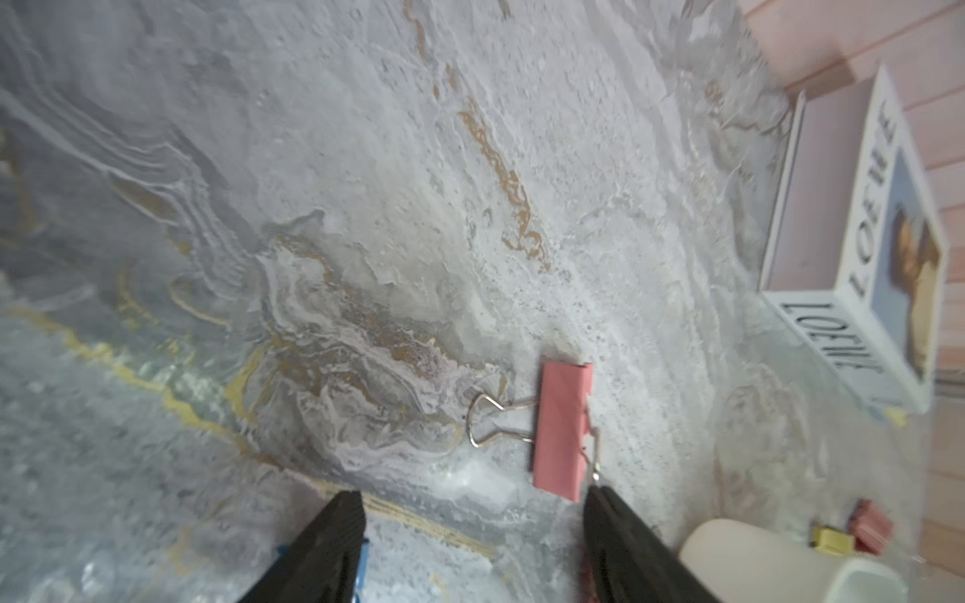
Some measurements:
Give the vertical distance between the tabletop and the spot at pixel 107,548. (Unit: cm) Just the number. 0.0
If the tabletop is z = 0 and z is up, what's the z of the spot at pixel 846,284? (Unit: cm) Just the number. 4.1
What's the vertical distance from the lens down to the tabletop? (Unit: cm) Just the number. 11.9
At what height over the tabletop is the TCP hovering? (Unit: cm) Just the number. 3.5
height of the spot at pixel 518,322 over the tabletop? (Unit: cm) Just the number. 0.0
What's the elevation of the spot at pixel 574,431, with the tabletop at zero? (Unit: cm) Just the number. 1.6
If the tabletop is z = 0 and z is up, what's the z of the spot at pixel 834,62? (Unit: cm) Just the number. 1.7
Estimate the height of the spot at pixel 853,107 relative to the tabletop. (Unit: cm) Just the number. 3.3
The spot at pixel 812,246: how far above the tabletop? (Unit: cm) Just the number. 2.5
